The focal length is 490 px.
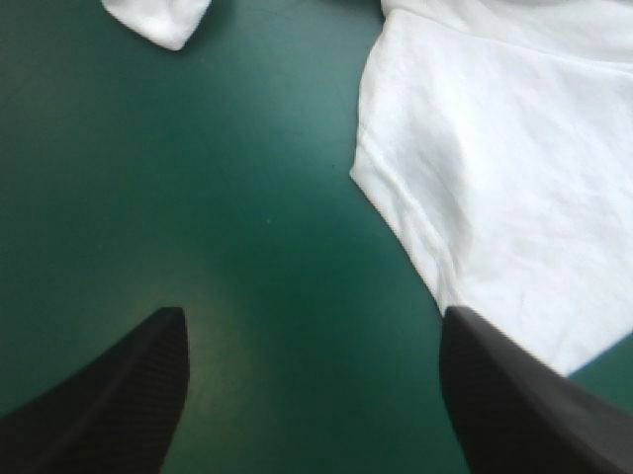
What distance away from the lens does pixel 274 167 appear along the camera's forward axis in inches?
9.55

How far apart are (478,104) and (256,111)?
10.6 centimetres

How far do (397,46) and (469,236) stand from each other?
96mm

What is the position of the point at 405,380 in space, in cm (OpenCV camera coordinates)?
(4.5, 8.3, 24.1)

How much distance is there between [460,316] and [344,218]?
135 mm

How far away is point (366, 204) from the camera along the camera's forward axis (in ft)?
0.786

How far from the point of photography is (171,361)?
0.107 m

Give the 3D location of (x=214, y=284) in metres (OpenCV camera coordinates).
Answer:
(-0.050, 0.037, 0.247)

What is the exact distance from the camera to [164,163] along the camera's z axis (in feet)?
0.809

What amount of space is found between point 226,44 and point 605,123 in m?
0.183

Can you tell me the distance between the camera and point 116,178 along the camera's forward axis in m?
0.249

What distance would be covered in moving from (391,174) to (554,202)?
0.076 metres

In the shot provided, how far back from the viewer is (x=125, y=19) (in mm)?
242

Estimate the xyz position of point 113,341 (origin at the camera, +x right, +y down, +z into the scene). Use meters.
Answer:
(-0.102, 0.066, 0.252)

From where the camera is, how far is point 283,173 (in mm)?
242

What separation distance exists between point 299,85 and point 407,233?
9.0 cm

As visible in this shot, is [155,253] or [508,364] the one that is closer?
[508,364]

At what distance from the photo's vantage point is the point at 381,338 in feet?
0.791

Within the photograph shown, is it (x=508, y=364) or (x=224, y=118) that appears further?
(x=224, y=118)

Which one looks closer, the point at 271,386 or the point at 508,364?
the point at 508,364

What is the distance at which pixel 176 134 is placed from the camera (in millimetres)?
246
